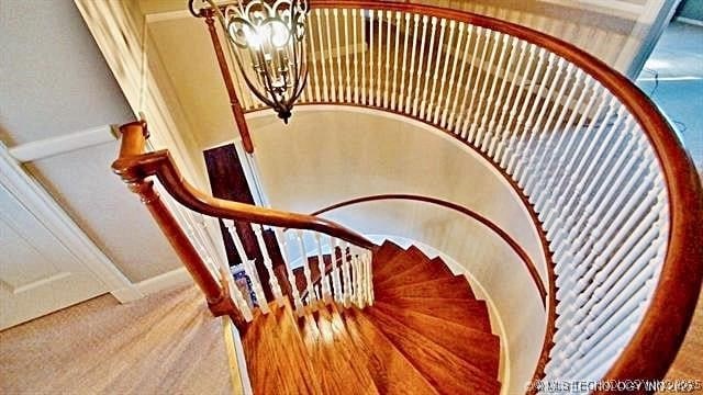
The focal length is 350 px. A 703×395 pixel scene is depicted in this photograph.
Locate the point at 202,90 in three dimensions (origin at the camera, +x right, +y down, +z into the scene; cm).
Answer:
(-138, -99, 327)

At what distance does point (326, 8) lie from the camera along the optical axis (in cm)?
304

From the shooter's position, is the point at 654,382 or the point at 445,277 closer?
the point at 654,382

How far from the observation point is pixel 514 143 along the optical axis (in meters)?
2.77

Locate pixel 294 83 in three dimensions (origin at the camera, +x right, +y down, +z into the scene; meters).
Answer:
(-0.28, -0.56, 1.74)

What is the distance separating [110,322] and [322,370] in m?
1.21

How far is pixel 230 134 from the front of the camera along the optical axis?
12.0 feet

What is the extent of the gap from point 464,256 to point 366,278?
5.97ft

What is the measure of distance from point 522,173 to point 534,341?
1.21 meters

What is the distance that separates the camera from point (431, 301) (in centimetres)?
318

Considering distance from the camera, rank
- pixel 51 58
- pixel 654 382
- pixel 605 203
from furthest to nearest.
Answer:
pixel 605 203, pixel 51 58, pixel 654 382

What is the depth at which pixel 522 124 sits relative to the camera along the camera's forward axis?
292 centimetres

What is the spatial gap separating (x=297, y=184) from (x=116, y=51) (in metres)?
2.83

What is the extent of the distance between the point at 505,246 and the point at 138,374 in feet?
9.08

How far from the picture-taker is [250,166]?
12.0 feet

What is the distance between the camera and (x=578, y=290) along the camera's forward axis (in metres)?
1.76

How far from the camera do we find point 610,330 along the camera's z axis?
3.97 ft

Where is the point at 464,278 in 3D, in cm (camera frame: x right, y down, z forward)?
(116, 83, 366)

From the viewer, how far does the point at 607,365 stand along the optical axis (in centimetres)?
105

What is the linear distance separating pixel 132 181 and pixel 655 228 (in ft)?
5.44

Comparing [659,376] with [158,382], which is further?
[158,382]

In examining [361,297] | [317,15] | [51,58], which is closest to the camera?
[51,58]

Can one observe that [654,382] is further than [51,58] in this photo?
No
